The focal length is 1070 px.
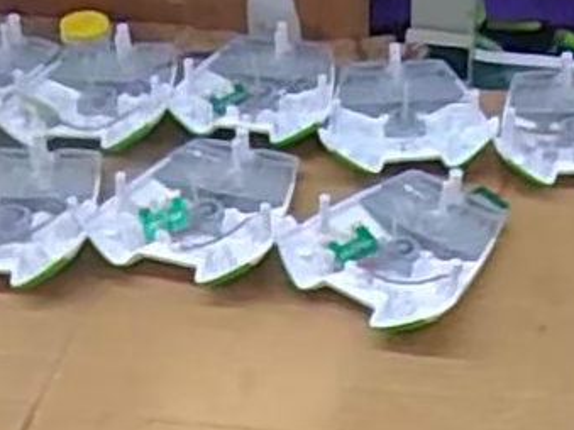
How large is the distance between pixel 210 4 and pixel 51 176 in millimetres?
182

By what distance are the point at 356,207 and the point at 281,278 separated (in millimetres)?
59

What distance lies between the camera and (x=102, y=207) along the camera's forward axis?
57.0 centimetres

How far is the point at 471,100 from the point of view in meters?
0.63

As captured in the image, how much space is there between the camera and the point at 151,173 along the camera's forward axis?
1.972 ft

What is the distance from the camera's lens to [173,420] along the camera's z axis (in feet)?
1.64

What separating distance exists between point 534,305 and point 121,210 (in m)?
0.22

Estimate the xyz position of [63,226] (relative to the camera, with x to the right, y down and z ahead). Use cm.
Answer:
(-11.1, 0.5, 56.7)

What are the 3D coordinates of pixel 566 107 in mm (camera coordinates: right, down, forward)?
(168, -65, 627)

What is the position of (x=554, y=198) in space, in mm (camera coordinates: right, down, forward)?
(150, -9, 585)

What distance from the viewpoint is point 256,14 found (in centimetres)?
70.1

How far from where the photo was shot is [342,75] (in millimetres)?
662

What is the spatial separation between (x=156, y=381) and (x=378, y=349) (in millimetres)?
104

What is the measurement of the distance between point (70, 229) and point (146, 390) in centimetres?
10.1

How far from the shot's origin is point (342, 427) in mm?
490

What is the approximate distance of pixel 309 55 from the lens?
675 mm

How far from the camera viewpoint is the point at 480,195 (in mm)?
579

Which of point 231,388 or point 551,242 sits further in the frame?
point 551,242

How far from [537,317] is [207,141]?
0.700 ft
